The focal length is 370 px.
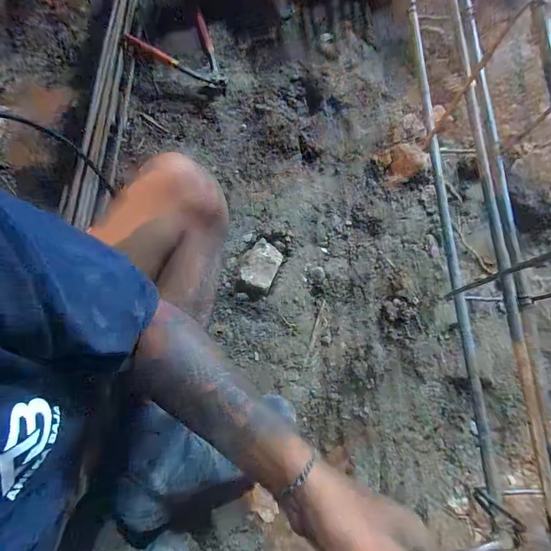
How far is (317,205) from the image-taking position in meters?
0.640

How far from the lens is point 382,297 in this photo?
1.986ft

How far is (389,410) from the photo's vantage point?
1.862 ft

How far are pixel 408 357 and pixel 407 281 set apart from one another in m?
0.122

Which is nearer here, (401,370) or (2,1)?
(401,370)

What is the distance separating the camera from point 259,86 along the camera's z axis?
0.685m

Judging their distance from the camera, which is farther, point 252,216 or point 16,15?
point 16,15

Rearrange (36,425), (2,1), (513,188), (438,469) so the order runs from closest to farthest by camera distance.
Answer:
1. (36,425)
2. (438,469)
3. (513,188)
4. (2,1)

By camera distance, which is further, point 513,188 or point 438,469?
point 513,188

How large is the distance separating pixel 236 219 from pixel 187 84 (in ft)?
0.981

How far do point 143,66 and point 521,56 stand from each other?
2.336ft

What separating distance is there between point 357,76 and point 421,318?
45.7 centimetres

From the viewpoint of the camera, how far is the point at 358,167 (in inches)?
25.87

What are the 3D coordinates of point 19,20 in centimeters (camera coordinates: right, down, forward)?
(-53.8, -53.8, 73.2)

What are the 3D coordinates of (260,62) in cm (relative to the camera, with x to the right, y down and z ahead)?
(-3.0, -42.4, 71.2)

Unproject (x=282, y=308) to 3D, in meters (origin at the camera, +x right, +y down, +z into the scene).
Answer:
(0.011, 0.053, 0.594)

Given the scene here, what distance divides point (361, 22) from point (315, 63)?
0.126 metres

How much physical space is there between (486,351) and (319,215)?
0.334m

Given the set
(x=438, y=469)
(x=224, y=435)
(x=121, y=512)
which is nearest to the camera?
(x=224, y=435)

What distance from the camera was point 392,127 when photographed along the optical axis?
0.663 metres

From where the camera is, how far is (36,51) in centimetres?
73.1

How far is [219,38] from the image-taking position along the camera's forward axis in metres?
0.732

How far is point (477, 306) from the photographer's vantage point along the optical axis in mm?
592
